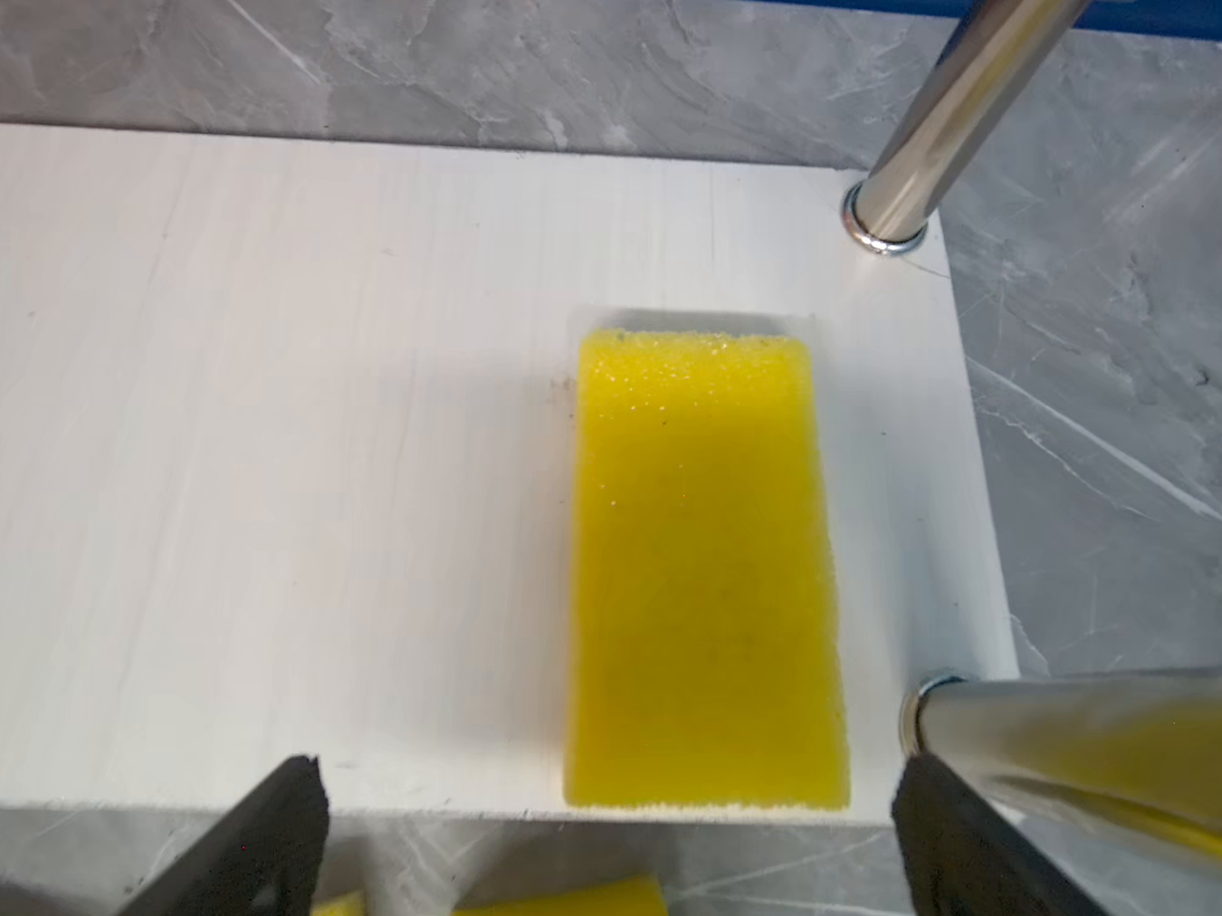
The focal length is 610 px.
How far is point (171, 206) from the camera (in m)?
0.207
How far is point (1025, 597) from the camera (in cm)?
24.3
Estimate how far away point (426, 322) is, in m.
0.198
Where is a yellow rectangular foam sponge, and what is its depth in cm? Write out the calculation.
Pixel: (708, 695)
Endpoints: (575, 568), (832, 570)
Apparent size = √((832 - 575)² + (570 - 568)²) = 257 px
Real size ≈ 6.6 cm
Depth = focal length · real size / apparent size = 610 · 6.6 / 257 = 15.7 cm
